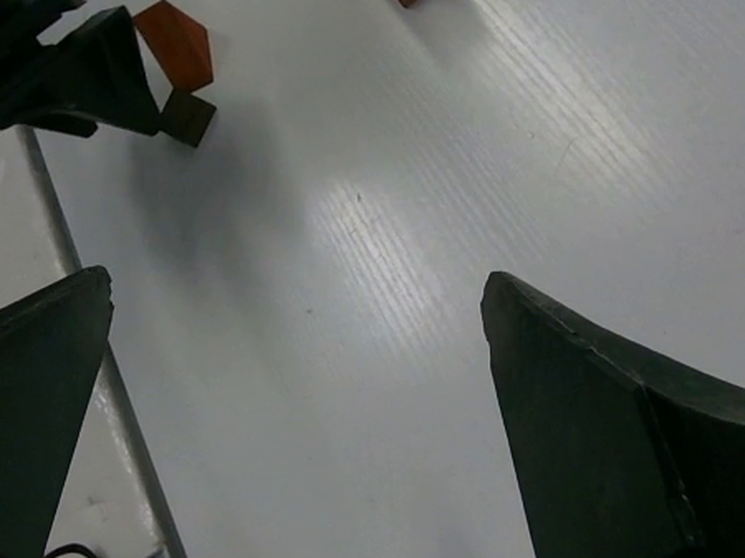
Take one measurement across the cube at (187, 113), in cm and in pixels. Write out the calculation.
Real size: about 3.0 cm
Edge pixels: (175, 137), (196, 96)
Apparent size = sqrt((196 - 175)^2 + (137 - 96)^2) = 46 px
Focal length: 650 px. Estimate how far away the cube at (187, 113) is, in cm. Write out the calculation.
Distance = focal length * real size / apparent size = 650 * 3.0 / 46 = 42.4 cm
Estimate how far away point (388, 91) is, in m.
0.360
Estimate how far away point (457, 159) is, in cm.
33.2
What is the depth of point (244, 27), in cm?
42.3
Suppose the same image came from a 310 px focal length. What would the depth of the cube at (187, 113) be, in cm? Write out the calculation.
Distance = focal length * real size / apparent size = 310 * 3.0 / 46 = 20.2 cm
